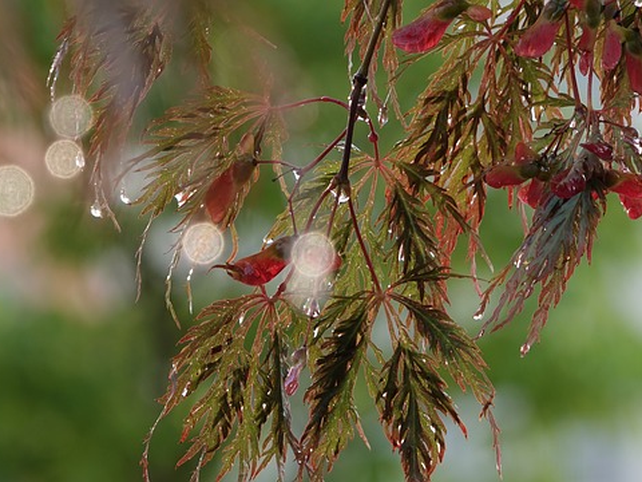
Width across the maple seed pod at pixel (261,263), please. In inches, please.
0.3

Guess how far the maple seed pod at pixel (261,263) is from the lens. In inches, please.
16.3

